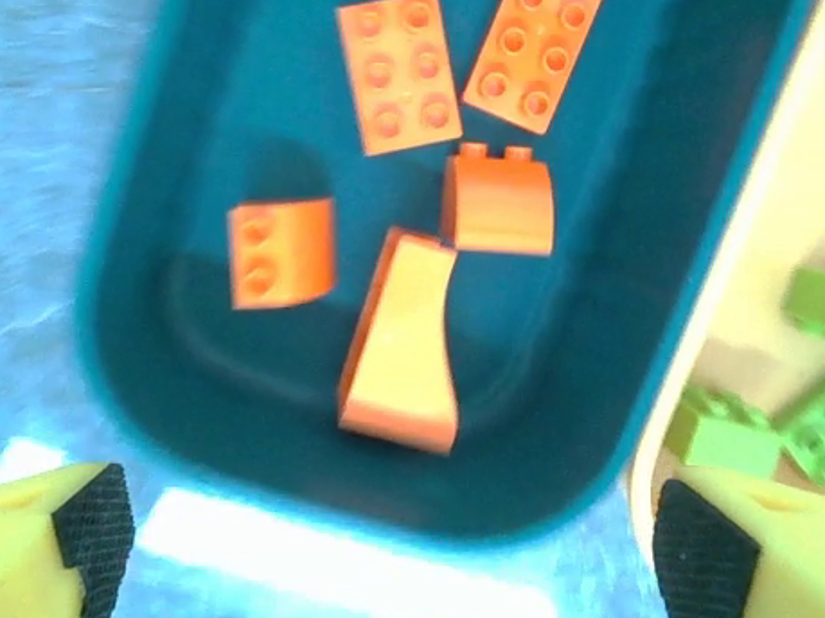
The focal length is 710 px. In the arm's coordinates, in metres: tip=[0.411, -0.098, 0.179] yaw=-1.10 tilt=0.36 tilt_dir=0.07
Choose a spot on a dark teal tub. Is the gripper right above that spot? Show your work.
Dark teal tub: at (266, 38)
Going straight down, the gripper lands at: (333, 289)
Gap right in the picture ≈ -0.019 m
Gap up in the picture ≈ 0.086 m
Picture right, in the arm's axes = (cos(yaw), sin(yaw)) = (cos(-1.10), sin(-1.10)) = (0.454, -0.891)
Picture up, in the arm's axes = (-sin(yaw), cos(yaw)) = (0.891, 0.454)
Move = gap right × picture right + gap up × picture up = -0.019 × (0.454, -0.891) + 0.086 × (0.891, 0.454) = (0.068, 0.056) m
Target = tip + move = (0.411, -0.098) + (0.068, 0.056) = (0.479, -0.042) m
Distance to move = √(0.068² + 0.056²) = 0.088 m
Lined up (within 0.02 m)? 0.088 ≥ 0.02, so no
